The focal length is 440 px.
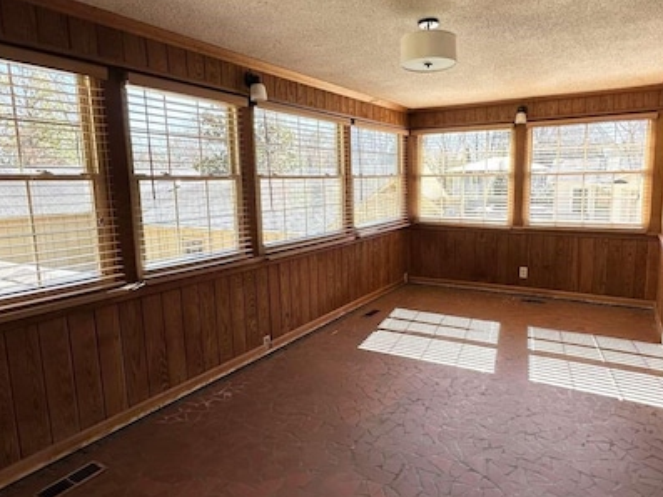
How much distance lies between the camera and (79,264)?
2.59 m

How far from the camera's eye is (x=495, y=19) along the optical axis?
2409 mm

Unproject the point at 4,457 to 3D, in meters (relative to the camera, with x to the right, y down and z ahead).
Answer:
(-1.55, 1.01, 2.36)

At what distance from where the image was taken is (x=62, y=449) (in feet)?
8.38

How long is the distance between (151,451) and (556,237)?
4444mm

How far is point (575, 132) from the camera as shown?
15.1ft

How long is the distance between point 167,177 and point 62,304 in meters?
0.94

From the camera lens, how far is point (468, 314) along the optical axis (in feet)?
14.8

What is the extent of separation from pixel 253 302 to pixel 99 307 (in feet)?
3.85

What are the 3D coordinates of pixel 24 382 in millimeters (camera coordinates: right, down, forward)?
(-1497, 661, 2408)

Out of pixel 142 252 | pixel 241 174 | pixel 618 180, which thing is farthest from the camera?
pixel 618 180

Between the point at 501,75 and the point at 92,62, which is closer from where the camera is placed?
the point at 92,62

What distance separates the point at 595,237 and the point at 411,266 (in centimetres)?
230

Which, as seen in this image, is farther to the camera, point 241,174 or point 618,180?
point 618,180

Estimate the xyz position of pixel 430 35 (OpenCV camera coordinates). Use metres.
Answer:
(0.53, -1.13, 2.29)

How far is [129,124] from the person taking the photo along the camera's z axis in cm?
272

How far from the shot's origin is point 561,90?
4.34 meters

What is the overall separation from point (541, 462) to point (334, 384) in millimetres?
1432

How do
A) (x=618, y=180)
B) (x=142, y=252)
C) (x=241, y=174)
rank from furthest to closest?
(x=618, y=180), (x=241, y=174), (x=142, y=252)

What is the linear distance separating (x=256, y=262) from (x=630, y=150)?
398 centimetres

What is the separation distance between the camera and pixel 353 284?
4.85 meters

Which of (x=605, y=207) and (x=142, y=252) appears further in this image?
(x=605, y=207)

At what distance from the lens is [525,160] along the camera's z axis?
4.95m
